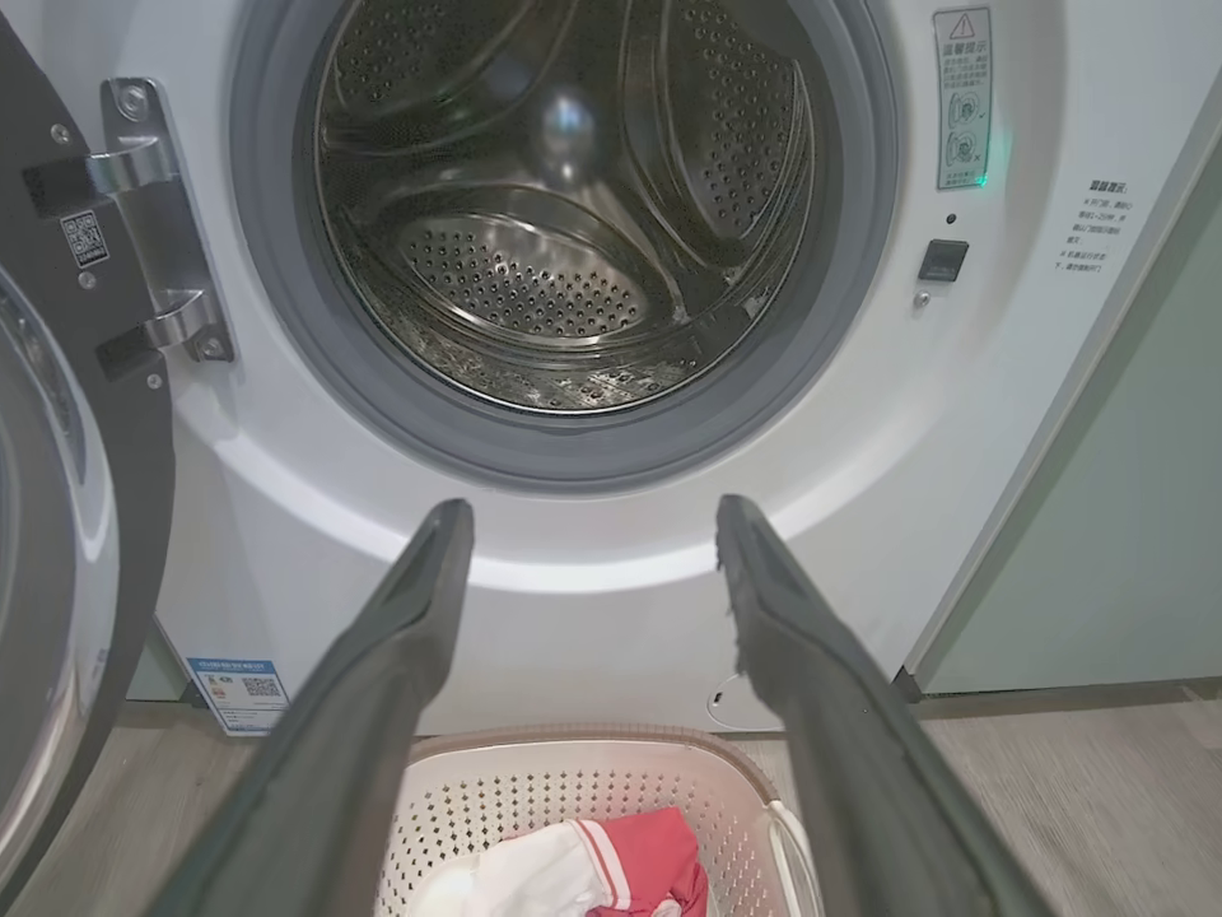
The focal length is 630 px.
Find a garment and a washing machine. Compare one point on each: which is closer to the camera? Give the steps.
Garment: at (618, 867), depth ≈ 45.0 cm
Washing machine: at (284, 269), depth ≈ 32.6 cm
Comparison: 32.6 < 45.0
Answer: washing machine
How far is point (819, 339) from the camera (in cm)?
36.7
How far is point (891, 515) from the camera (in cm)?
42.8
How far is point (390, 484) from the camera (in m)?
0.42
